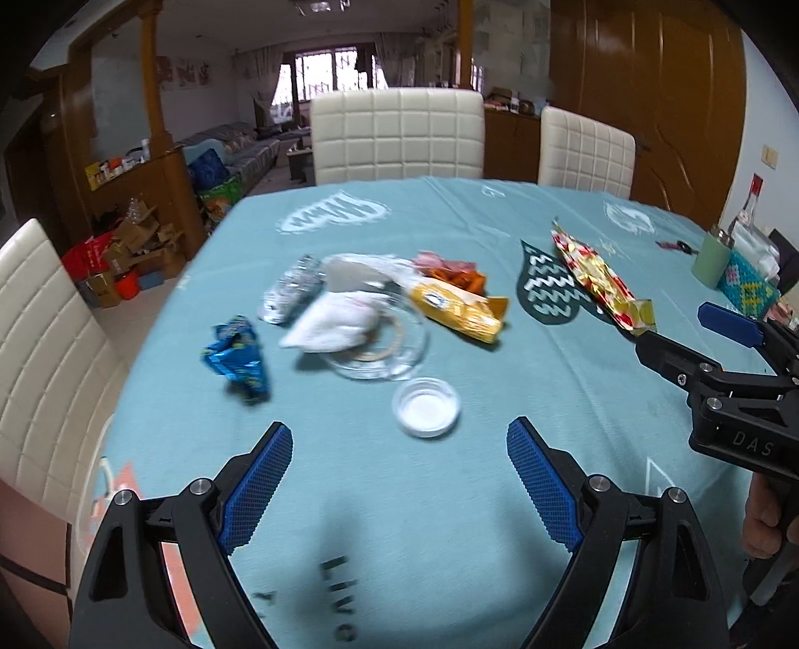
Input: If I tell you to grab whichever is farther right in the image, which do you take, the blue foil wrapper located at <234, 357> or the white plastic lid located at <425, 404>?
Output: the white plastic lid
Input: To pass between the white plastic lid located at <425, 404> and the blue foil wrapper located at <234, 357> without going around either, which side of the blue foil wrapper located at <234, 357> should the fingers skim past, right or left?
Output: right
